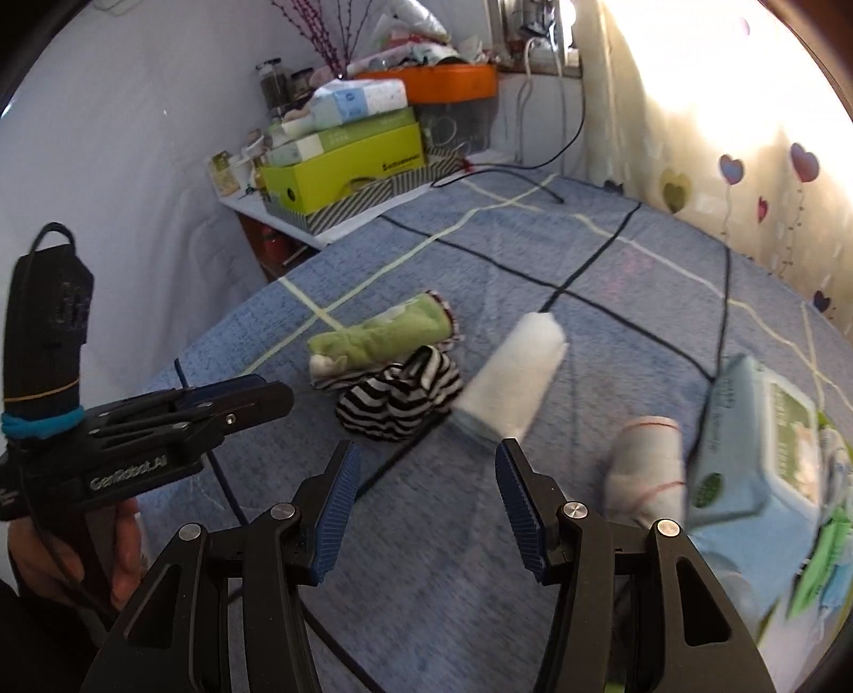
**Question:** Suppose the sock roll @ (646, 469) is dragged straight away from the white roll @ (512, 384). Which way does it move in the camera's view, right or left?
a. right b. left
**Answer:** a

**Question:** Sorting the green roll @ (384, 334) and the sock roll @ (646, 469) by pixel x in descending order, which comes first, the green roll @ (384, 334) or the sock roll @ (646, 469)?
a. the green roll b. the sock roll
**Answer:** b

